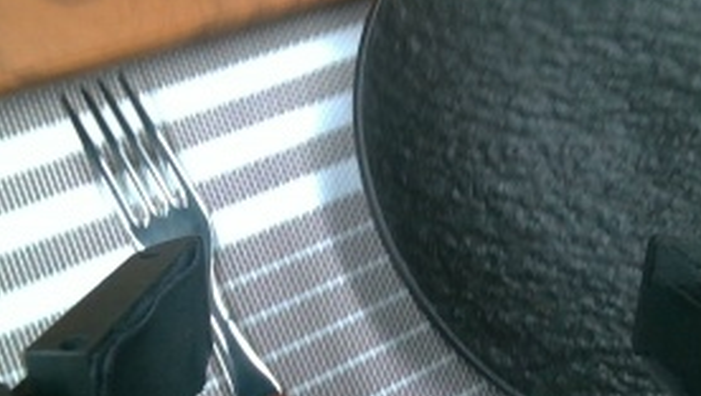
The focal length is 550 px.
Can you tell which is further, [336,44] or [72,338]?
[336,44]

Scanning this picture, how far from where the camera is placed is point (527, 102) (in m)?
0.193

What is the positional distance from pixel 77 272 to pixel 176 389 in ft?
0.326

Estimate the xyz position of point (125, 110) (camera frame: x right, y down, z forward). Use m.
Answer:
(-0.072, -0.028, 0.181)

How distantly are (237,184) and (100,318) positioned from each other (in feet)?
0.365

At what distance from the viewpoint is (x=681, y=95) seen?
0.673ft

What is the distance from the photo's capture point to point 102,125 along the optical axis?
0.178m

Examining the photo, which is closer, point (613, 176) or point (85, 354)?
point (85, 354)

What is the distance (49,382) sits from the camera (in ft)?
0.212

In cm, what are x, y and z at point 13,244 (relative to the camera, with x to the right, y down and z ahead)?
(-9.9, 1.4, 16.5)

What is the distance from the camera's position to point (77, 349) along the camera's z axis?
0.066m

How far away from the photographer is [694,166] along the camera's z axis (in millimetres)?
199

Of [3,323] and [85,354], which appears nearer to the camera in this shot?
[85,354]

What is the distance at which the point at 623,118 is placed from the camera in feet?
0.653

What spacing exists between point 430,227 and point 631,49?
11.0 cm

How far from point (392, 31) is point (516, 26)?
50 mm

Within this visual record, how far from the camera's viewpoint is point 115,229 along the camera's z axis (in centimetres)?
17.1
